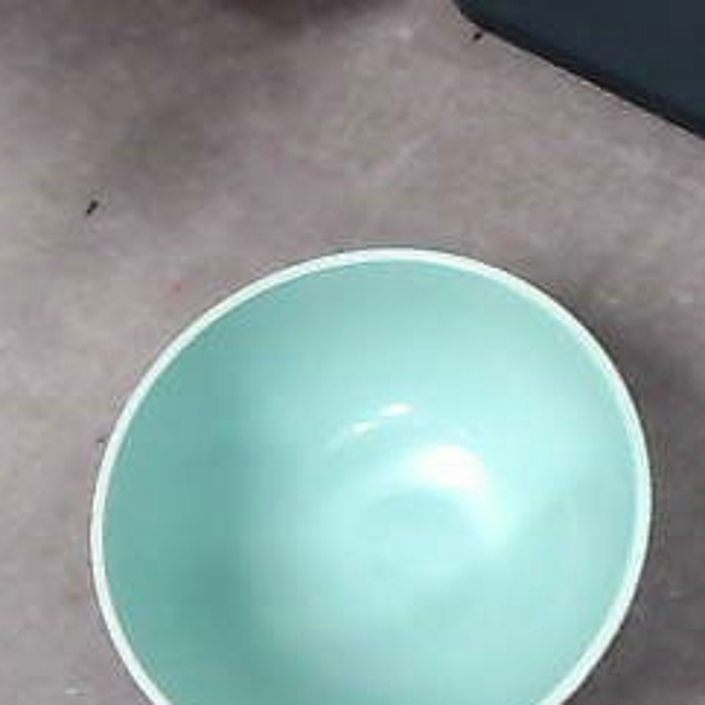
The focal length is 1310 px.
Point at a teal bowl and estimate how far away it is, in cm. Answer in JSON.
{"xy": [374, 493], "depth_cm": 32.6}
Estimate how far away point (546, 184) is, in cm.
34.6
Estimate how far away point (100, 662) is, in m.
0.35
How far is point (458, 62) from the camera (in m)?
0.37
